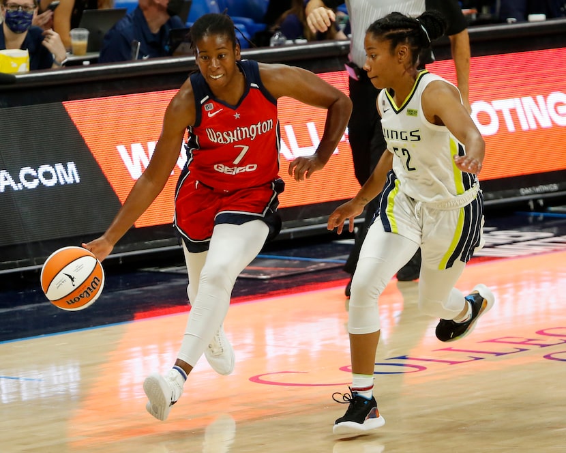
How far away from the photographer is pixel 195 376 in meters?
11.0

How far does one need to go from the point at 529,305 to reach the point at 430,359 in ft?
7.80

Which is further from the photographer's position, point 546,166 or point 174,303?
point 546,166

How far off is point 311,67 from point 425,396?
330 inches

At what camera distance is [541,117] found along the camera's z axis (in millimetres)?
19794

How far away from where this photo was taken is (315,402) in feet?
31.9

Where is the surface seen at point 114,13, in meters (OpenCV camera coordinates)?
(-1.59, -2.01, 20.34)

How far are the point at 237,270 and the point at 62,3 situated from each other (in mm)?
11661

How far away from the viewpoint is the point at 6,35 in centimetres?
1698

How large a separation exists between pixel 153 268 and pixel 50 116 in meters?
1.97

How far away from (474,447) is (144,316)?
6.13 metres

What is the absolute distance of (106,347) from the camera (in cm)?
1234

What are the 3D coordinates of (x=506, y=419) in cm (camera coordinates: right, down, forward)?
(91, 78, 879)

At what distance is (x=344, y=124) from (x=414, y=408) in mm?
1695

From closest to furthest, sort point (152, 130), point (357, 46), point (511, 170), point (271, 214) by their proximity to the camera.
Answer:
point (271, 214) < point (357, 46) < point (152, 130) < point (511, 170)

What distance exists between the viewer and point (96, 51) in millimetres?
20326

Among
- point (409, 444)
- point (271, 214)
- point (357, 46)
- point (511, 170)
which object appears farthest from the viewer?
point (511, 170)

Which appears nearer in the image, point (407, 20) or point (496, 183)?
point (407, 20)

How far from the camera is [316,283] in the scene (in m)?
15.6

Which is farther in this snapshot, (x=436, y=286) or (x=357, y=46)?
(x=357, y=46)

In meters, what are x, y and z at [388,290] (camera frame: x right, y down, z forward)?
(0.73, 0.44, 14.86)

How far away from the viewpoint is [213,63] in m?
9.36

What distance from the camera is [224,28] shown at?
937 centimetres
